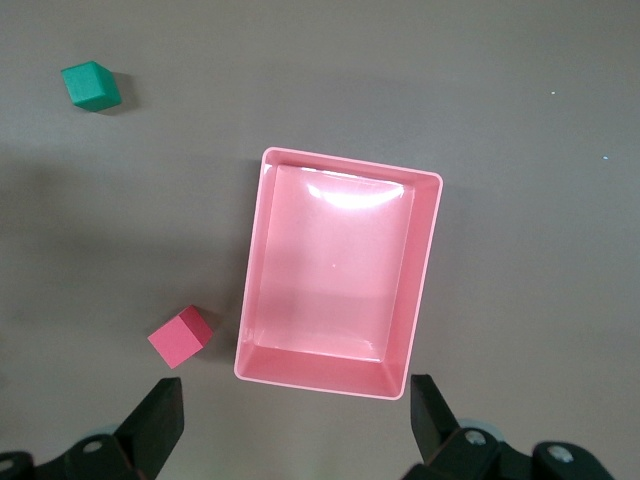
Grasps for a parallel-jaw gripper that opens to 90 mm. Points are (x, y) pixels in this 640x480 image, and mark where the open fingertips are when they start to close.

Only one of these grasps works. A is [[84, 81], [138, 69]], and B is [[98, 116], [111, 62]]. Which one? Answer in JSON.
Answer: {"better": "B", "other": "finger_hits_object"}

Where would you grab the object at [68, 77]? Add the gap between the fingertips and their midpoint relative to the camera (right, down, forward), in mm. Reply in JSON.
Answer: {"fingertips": [[68, 96], [126, 89]], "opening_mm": 88, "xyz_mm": [-333, -219, 567]}

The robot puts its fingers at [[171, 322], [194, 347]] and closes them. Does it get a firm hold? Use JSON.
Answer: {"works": false, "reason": "too_narrow"}

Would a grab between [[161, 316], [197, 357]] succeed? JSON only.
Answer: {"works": true}

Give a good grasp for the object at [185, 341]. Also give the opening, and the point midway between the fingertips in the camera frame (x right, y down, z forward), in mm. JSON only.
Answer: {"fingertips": [[164, 312], [201, 356]], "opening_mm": 89, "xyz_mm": [-216, 144, 596]}

